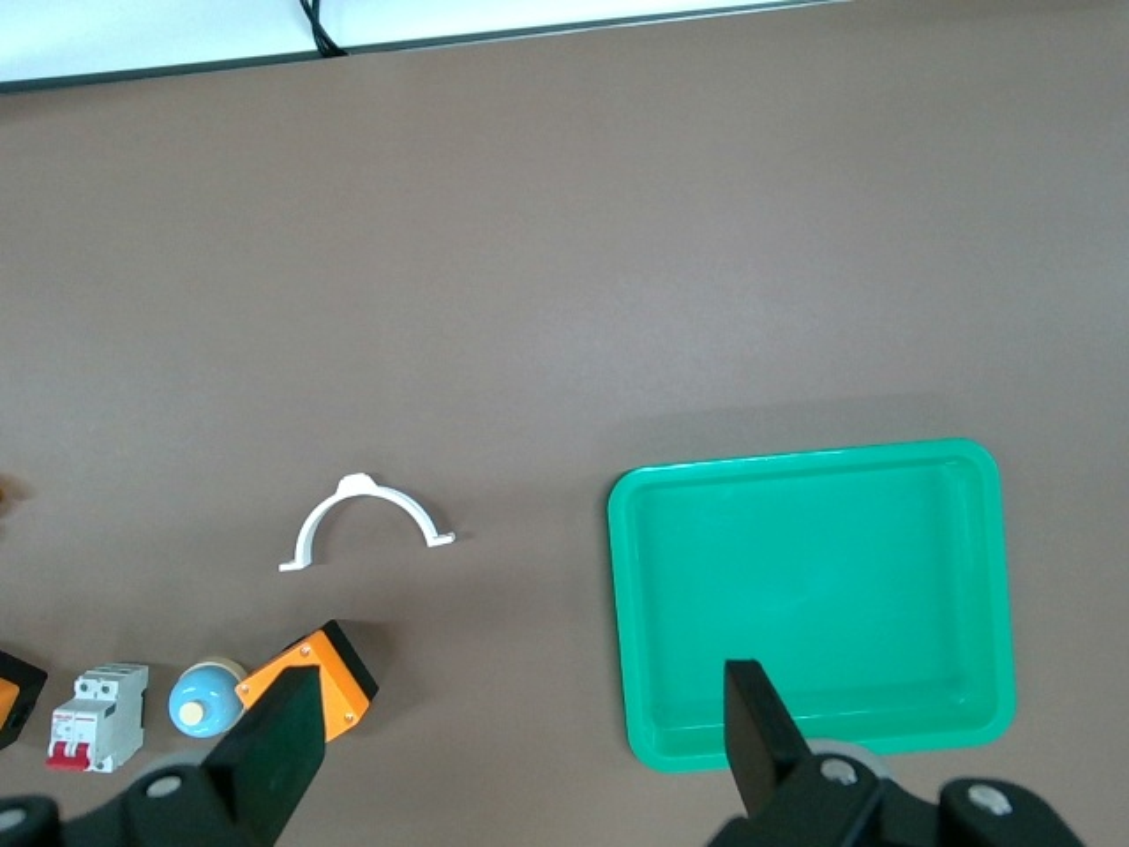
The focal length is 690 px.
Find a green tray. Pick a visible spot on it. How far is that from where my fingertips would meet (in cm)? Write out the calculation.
Where the fingertips would meet: at (523, 674), depth: about 16.4 cm
Green tray: at (849, 569), depth: about 59.9 cm
Ahead = object depth - fingertip depth = 59.9 - 16.4 = 43.5 cm
Right of the fingertips: about 25.8 cm
Down from the fingertips: about 6.6 cm
Straight-line distance = sqrt(ahead^2 + right^2 + down^2) = sqrt(43.5^2 + 25.8^2 + 6.6^2) = 51.0 cm
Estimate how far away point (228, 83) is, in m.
0.591
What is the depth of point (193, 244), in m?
0.595
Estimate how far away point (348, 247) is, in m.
0.595
